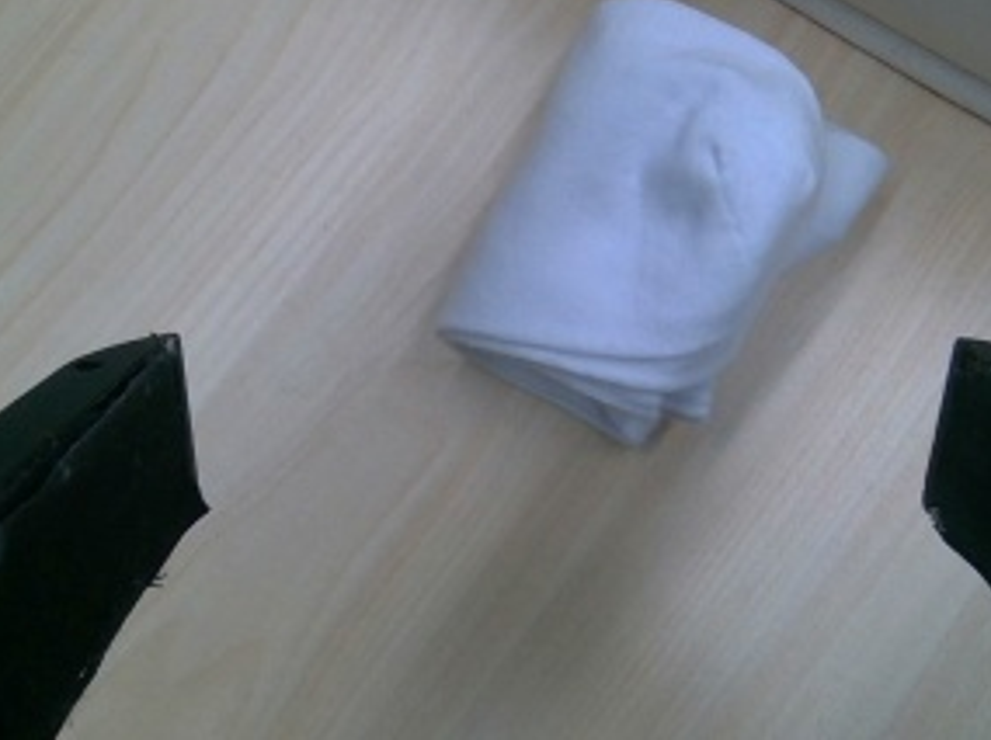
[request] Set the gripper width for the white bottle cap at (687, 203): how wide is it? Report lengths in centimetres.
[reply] white bottle cap not visible
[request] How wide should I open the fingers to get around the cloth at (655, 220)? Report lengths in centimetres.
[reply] 6.3 cm
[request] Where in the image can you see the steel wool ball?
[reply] steel wool ball not visible
